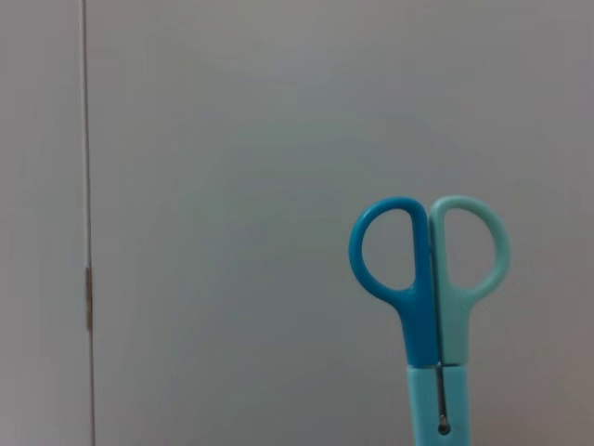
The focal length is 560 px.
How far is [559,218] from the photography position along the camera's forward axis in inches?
9.87

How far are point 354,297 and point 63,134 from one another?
254 millimetres

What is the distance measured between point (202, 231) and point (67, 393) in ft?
0.639

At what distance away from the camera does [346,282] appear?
1.005ft

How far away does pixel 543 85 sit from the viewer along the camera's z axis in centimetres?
24.8

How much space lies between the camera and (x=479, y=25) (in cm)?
25.9

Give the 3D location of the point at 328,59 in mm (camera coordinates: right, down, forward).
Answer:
(13, -87, 299)

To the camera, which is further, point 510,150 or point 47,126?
point 47,126

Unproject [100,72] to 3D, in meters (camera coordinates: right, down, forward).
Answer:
(-0.139, -0.104, 0.389)

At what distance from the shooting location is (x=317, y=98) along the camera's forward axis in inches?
11.98

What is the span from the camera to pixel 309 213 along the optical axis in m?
0.314

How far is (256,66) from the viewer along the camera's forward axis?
1.058 ft

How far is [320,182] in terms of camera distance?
12.14 inches

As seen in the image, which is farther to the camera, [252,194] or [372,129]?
[252,194]

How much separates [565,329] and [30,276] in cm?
39.0

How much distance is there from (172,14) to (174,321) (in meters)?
0.196

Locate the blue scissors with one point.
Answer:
(431,298)

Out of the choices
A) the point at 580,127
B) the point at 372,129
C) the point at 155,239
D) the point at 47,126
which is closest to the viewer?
the point at 580,127
